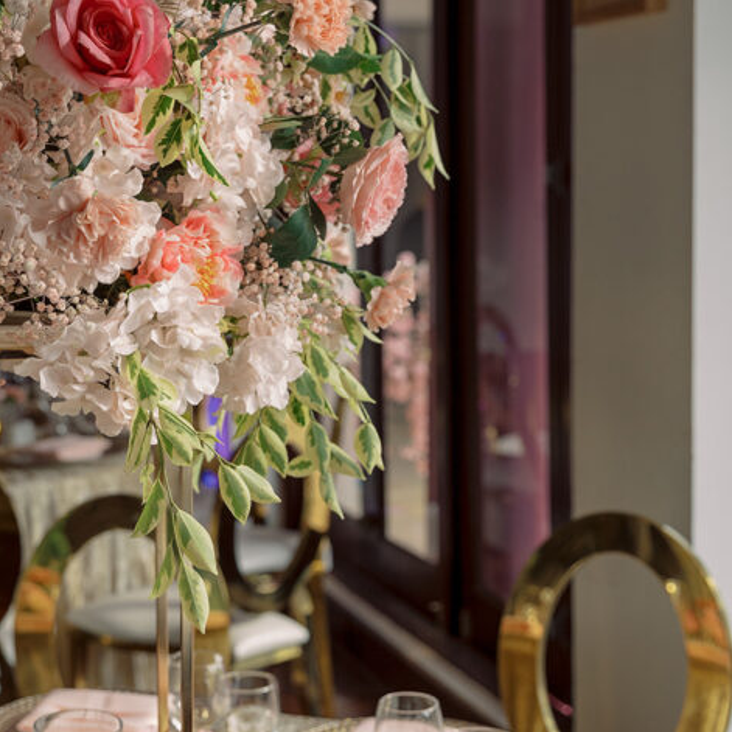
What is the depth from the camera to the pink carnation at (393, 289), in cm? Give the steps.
Edges: (416, 264), (367, 326)
Physical size across the view ≈ 6.3 cm
Size in pixels = sqrt((416 - 367)^2 + (326 - 264)^2) = 79 px
Focal length ≈ 1440 px
Depth = focal length * physical size / size in pixels = 1440 * 6.3 / 79 = 114.8 cm
